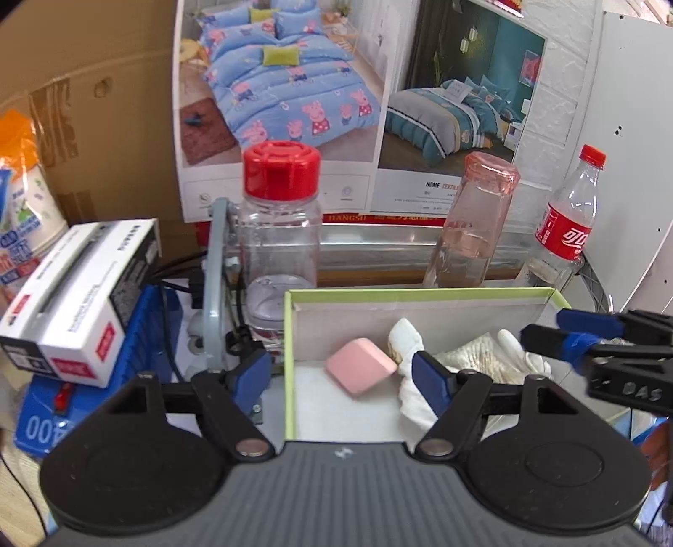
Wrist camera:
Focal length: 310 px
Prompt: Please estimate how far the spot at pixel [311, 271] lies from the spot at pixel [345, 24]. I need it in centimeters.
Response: 23.5

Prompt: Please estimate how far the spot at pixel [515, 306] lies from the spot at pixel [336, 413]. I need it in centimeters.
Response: 20.6

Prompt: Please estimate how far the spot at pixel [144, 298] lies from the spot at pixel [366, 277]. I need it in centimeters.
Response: 21.9

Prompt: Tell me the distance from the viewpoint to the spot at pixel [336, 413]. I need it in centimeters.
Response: 25.5

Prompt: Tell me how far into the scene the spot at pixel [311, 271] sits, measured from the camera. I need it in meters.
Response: 0.259

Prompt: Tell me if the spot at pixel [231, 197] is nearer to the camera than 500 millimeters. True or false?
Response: True

